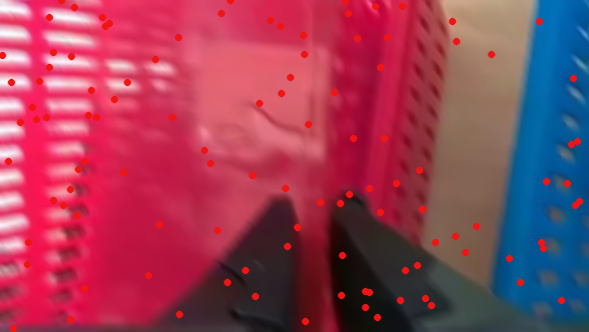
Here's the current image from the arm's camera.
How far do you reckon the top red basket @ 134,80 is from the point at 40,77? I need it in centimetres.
The actual distance between the top red basket @ 134,80 and the point at 40,77 is close to 3.5cm.

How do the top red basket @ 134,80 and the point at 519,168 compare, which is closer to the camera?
Of the top red basket @ 134,80 and the point at 519,168, the one in front from the camera's view is the point at 519,168.

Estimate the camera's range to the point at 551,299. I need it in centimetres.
As far as I can tell, the point at 551,299 is 11.9cm from the camera.

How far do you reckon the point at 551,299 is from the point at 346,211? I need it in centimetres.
A string stretched from the point at 551,299 to the point at 346,211 would measure 5.5cm.

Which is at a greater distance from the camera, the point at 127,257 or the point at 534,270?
Between the point at 127,257 and the point at 534,270, the one lying at greater depth is the point at 127,257.

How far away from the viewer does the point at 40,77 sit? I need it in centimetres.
The camera sees the point at 40,77 at a depth of 18.8cm.

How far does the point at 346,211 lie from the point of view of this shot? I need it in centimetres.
The distance between the lens and the point at 346,211 is 9.9cm.

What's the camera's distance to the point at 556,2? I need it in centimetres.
In this image, the depth of the point at 556,2 is roughly 10.3cm.

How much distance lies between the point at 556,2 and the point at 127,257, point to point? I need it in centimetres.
Taking depth into account, the point at 556,2 and the point at 127,257 are 16.7cm apart.

